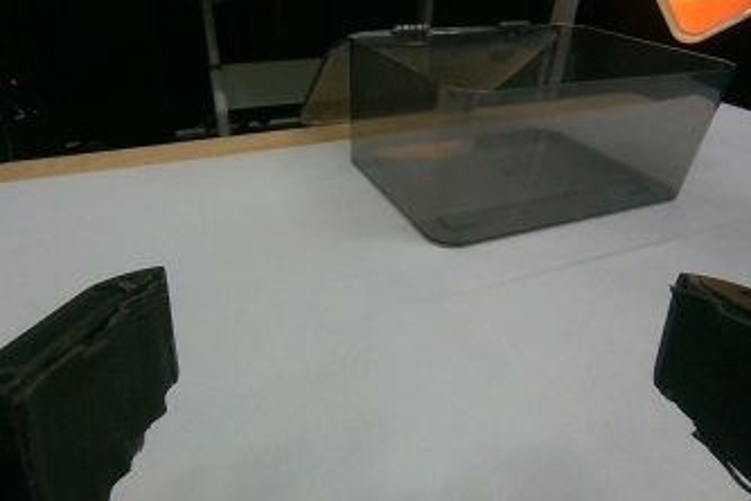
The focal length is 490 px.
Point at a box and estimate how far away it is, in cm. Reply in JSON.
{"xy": [531, 127], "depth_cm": 28.2}
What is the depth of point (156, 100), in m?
1.57
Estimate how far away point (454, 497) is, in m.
0.18
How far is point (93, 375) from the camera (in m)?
0.06
